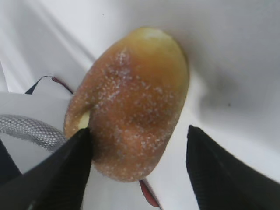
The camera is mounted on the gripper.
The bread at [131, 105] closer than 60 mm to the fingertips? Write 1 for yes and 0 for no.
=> 1
